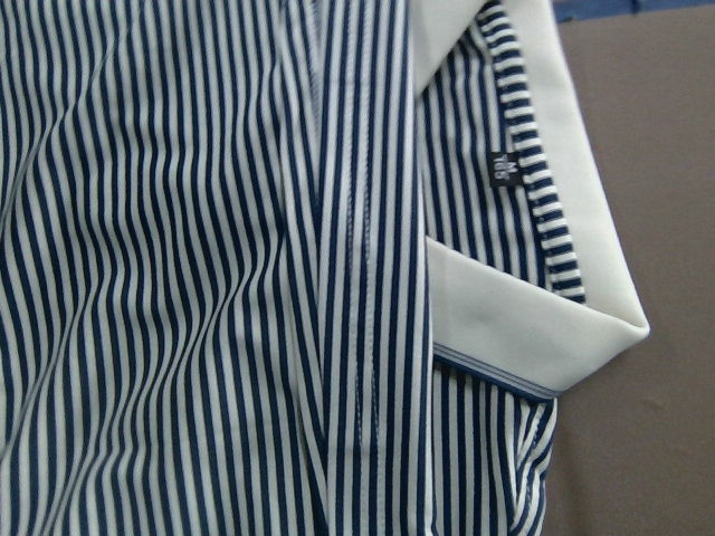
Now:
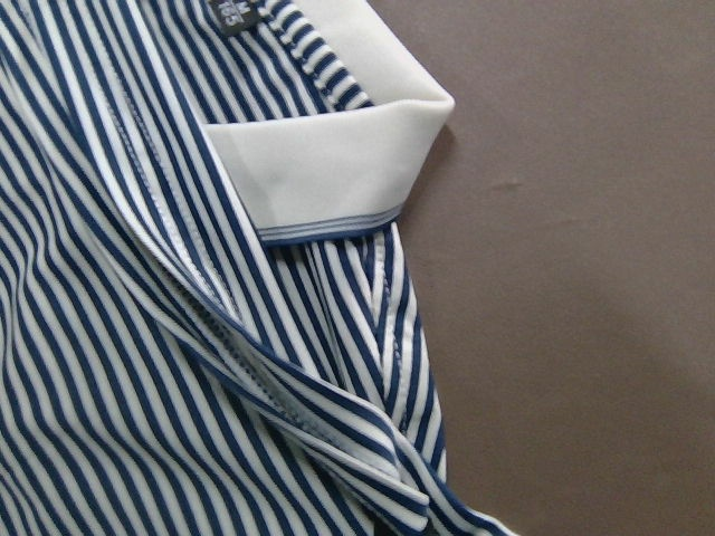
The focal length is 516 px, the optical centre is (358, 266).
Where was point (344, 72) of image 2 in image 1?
[574, 264]
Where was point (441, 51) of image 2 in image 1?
[648, 278]
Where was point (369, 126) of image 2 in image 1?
[579, 321]
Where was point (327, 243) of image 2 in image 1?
[508, 394]
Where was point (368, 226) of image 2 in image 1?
[545, 396]
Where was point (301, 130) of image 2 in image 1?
[522, 293]
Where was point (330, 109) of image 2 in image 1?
[547, 284]
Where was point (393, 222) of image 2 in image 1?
[558, 393]
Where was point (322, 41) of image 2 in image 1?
[566, 230]
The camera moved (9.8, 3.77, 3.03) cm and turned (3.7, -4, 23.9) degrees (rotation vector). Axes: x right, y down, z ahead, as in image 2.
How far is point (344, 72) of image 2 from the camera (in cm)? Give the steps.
In image 1: (574, 264)
Lens distortion: small
With the camera's turn undone = (574, 264) rotated by (-3.7, 4, -23.9) degrees = (603, 199)
Shift in x = 603 - 344 = 259 px
Pixels from centre = 603 - 358 = 245 px
Depth = (focal length * move right - pixels from centre * move ahead) / shift = (516 * 9.8 - 245 * 3.03) / 259 = (5056.8 - 742.35) / 259 = 4314.45 / 259 = 16.7 cm
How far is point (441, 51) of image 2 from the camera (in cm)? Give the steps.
In image 1: (648, 278)
Lens distortion: small
With the camera's turn undone = (648, 278) rotated by (-3.7, 4, -23.9) degrees = (681, 181)
Shift in x = 681 - 441 = 240 px
Pixels from centre = 681 - 358 = 323 px
Depth = (focal length * move right - pixels from centre * move ahead) / shift = (516 * 9.8 - 323 * 3.03) / 240 = (5056.8 - 978.69) / 240 = 4078.11 / 240 = 17.0 cm
